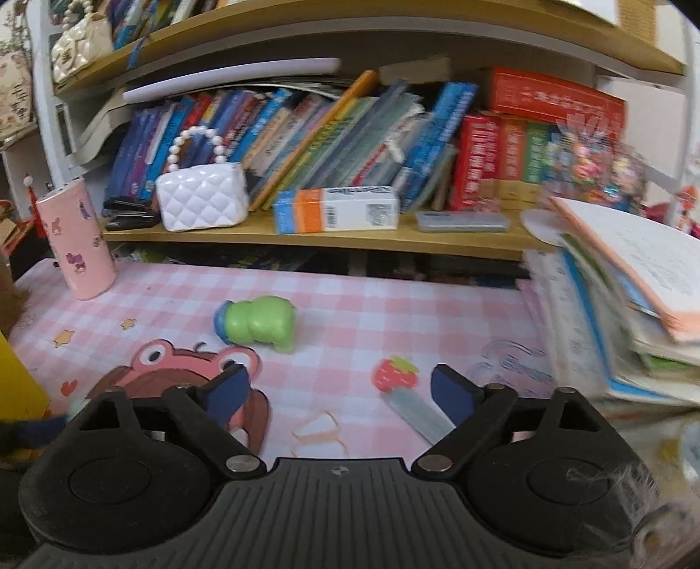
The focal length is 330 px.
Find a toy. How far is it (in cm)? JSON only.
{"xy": [266, 318], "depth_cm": 28.2}
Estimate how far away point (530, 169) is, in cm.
40.2
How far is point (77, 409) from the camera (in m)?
0.231
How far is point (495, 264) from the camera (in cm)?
37.8
